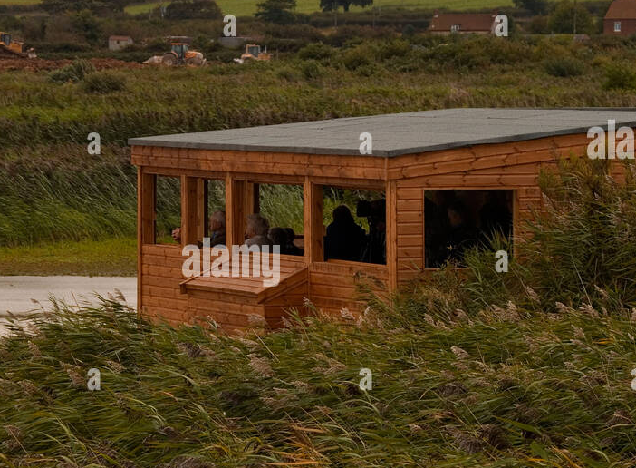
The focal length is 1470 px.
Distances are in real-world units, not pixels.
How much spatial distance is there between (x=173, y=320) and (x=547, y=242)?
4.48m

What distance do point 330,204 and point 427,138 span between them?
1226 centimetres

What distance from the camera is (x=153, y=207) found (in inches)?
694

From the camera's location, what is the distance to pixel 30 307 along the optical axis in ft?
65.8

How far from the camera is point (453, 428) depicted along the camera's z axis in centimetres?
1004

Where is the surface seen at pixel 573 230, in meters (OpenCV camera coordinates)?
(2.49, -0.03, 14.48)

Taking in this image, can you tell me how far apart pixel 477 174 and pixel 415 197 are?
3.02ft

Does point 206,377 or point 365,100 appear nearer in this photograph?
point 206,377

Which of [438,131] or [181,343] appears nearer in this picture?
[181,343]

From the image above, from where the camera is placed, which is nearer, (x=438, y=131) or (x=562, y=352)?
(x=562, y=352)

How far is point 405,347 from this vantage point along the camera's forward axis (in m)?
12.1

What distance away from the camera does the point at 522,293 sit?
14.3 m

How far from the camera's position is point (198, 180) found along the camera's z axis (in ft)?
57.7

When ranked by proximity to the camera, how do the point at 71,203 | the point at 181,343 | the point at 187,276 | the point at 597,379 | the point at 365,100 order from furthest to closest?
the point at 365,100
the point at 71,203
the point at 187,276
the point at 181,343
the point at 597,379

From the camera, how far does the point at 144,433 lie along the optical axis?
34.2 feet

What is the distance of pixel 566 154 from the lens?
1605 cm

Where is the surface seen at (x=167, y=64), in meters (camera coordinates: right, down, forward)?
(-7.99, -8.94, 77.81)

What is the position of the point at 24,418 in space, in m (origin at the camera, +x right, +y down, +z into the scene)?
(-2.19, 1.37, 10.80)

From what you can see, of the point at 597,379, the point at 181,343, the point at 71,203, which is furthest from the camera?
the point at 71,203

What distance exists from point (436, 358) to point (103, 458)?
297cm

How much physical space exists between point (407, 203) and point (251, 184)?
14.6 ft

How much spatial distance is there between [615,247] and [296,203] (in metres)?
16.3

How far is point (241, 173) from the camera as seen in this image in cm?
1615
